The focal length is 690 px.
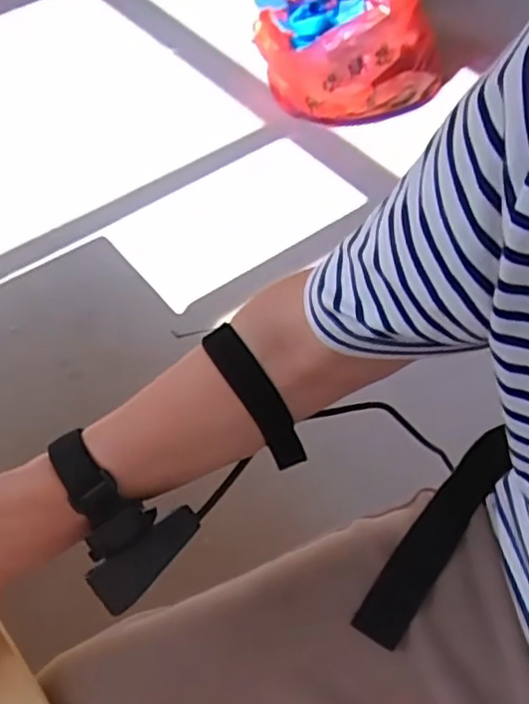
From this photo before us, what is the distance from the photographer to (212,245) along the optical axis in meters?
1.620

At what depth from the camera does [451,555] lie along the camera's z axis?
0.446m

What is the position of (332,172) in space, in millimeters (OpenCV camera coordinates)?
(151, -394, 1581)

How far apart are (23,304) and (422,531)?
1.048m

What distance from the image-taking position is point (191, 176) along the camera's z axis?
4.859 feet

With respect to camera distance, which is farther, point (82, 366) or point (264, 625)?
point (82, 366)

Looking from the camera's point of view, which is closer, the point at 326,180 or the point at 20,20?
the point at 326,180

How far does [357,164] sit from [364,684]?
4.282 feet

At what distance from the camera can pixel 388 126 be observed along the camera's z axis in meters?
1.559

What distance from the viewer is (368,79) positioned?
147.2cm

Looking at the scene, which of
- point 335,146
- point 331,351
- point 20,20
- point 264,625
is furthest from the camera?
point 20,20

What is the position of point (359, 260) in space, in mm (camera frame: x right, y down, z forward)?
(44, -42, 327)

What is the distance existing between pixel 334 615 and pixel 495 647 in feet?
0.344

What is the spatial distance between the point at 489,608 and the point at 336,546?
0.113 meters

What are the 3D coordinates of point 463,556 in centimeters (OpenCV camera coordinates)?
(13.2, 13.5, 44.3)

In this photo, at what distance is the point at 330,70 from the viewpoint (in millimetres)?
1464

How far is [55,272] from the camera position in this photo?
4.394ft

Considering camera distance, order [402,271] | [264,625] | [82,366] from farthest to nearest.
1. [82,366]
2. [264,625]
3. [402,271]

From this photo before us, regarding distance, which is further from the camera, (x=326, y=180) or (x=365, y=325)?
(x=326, y=180)

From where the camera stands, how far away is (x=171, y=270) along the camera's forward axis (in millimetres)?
1595

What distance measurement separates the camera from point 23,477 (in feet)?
1.316

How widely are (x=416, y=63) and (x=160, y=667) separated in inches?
56.18

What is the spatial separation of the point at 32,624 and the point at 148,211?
101.8cm
